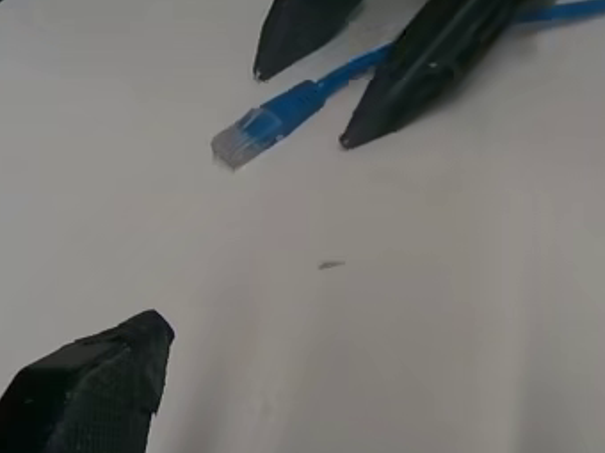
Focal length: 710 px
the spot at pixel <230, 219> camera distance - 20.9 centimeters
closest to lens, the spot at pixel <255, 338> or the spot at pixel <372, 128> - The spot at pixel <255, 338>
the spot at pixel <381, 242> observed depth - 19.6 centimeters
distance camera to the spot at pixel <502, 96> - 22.8 centimeters
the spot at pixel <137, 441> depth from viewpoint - 9.0 centimeters
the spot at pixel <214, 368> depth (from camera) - 17.5 centimeters
